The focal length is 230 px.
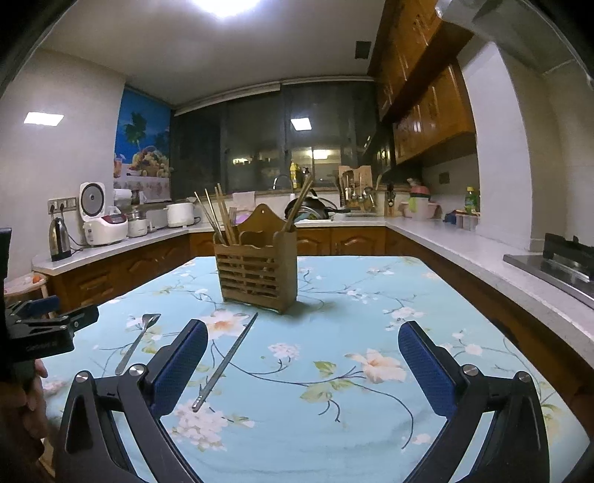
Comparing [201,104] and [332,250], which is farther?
[201,104]

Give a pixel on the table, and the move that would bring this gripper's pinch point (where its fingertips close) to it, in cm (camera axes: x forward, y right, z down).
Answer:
(371,409), offset (4.2, 6.4, 10.7)

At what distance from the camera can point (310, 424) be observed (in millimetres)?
162

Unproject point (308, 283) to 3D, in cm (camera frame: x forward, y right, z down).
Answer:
(51.8, 1.6, 6.4)

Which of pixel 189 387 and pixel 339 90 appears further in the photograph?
pixel 339 90

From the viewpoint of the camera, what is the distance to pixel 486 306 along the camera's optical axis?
35.9 cm

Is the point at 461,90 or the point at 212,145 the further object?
the point at 212,145

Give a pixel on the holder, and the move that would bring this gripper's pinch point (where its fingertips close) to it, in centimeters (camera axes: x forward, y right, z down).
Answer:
[258,277], offset (25.9, -7.5, 0.1)

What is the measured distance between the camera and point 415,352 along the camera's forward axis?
0.09 meters

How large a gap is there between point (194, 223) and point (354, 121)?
184.9 centimetres

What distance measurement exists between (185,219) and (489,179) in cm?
214.0

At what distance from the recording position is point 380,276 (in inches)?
20.99

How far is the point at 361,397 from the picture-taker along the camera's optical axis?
0.19 metres

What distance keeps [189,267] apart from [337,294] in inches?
19.88

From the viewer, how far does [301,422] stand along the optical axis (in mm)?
164

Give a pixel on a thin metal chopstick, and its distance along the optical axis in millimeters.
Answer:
(227,362), 250 millimeters

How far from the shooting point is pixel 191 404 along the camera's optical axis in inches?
6.91

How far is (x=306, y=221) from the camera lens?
4.961 feet

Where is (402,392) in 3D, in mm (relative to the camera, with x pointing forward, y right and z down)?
(184, 102, 138)

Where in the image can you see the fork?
(136, 340)

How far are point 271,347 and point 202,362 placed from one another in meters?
0.09

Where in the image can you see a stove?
(557, 264)
